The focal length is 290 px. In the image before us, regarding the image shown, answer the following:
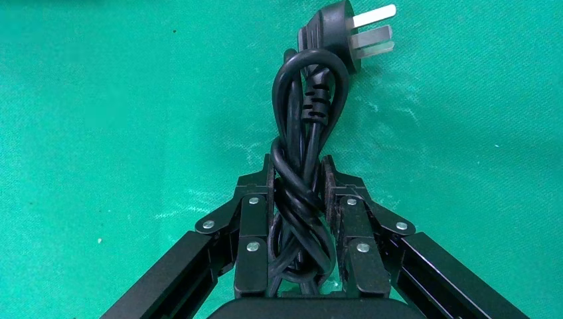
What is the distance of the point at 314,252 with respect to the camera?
145 mm

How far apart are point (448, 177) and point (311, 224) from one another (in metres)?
0.082

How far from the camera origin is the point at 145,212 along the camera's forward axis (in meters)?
0.201

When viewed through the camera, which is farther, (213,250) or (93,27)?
(93,27)

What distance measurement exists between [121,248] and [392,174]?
19.3 centimetres

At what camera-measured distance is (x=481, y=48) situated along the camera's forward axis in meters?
0.148

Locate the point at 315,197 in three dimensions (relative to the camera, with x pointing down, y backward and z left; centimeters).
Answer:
(1.7, -14.2, -1.6)

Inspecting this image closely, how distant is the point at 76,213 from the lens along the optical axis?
213 mm

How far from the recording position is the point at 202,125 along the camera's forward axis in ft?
0.604

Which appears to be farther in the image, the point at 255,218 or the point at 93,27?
the point at 93,27

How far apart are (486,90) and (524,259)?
9.5 centimetres

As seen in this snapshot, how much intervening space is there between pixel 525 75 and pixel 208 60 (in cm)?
17.4

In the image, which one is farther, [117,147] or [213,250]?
[117,147]

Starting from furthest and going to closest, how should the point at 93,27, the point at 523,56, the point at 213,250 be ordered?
1. the point at 93,27
2. the point at 523,56
3. the point at 213,250

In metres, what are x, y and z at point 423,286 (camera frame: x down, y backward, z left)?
(0.041, -0.097, -0.047)

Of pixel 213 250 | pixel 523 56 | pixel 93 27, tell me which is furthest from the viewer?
pixel 93 27

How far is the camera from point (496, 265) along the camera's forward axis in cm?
16.0

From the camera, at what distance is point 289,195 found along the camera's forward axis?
0.142 metres

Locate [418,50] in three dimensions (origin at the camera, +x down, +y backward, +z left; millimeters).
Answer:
(-61, -154, -73)

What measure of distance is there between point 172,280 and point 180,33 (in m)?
0.153

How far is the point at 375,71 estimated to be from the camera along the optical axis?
0.524 feet

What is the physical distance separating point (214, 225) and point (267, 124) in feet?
0.273

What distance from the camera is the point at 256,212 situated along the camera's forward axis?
113 millimetres
